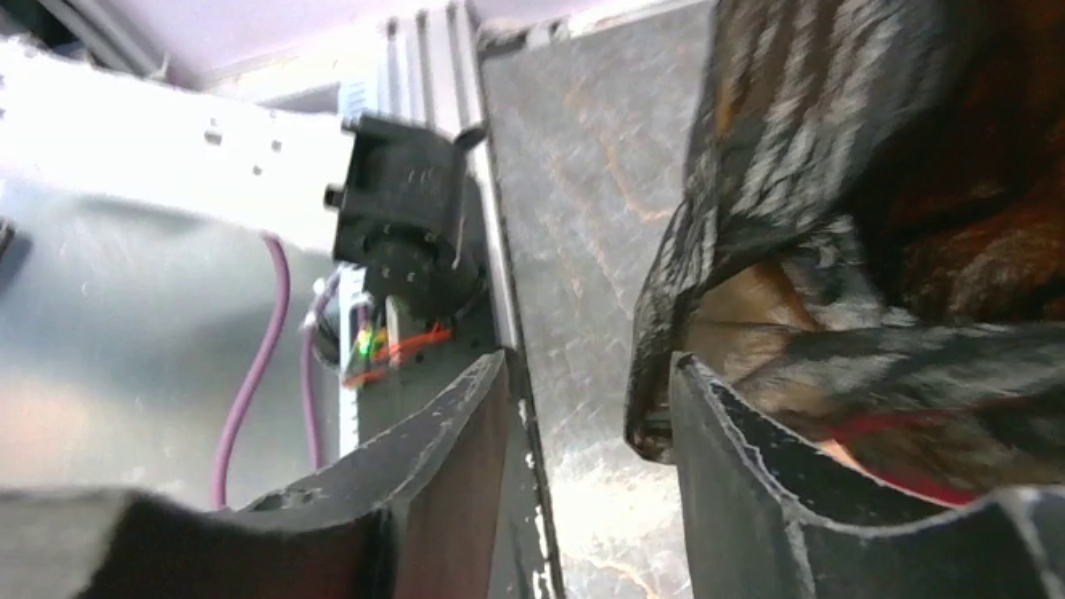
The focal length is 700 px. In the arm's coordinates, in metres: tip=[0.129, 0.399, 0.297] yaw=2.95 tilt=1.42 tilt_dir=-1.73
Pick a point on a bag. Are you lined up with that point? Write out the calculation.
Bag: pixel (975, 222)
Spot straight below the gripper: (681, 569)
Gap right in the image ≈ 0.177 m
Gap up in the image ≈ 0.165 m
Image right, in the arm's axes = (cos(yaw), sin(yaw)) = (cos(2.95), sin(2.95)) = (-0.982, 0.190)
Image up, in the arm's axes = (-sin(yaw), cos(yaw)) = (-0.190, -0.982)
Move = gap right × image right + gap up × image up = 0.177 × (-0.982, 0.190) + 0.165 × (-0.190, -0.982) = (-0.205, -0.128) m
Goal = tip + move = (0.129, 0.399) + (-0.205, -0.128) = (-0.076, 0.271) m
Length of the move = √((-0.205)² + (-0.128)²) = 0.242 m
Lined up (within 0.02 m)? 0.242 ≥ 0.02, so no
